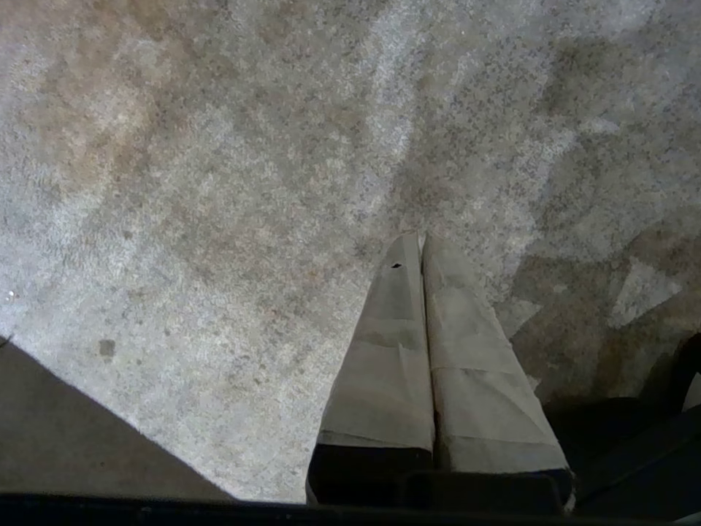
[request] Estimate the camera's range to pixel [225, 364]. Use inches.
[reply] 20.5 inches
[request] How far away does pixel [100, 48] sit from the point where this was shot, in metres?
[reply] 0.431 metres
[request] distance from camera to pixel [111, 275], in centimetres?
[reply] 50.1 centimetres
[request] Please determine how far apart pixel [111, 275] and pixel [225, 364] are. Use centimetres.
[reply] 15.1 centimetres
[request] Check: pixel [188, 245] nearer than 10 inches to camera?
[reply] Nope
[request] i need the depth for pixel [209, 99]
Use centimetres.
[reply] 43.6 centimetres
